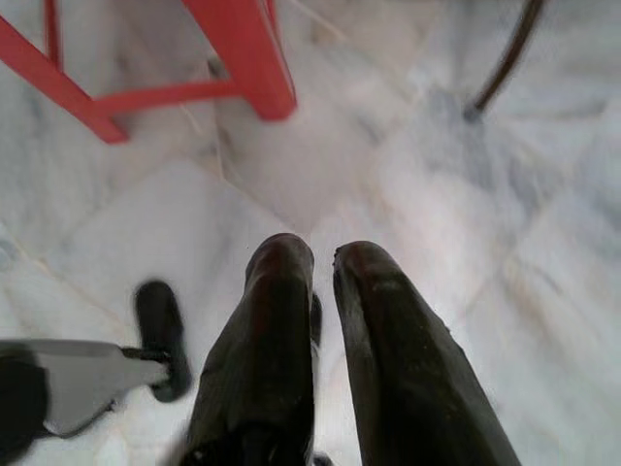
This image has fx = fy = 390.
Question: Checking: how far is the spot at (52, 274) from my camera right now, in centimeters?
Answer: about 66.1 centimeters

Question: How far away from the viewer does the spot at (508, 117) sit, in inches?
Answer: about 25.1 inches

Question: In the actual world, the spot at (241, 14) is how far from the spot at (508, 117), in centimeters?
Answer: about 46.4 centimeters

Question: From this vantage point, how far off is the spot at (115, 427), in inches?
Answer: about 25.5 inches

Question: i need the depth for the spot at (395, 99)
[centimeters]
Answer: about 64.8 centimeters

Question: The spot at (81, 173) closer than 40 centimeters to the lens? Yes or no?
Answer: no

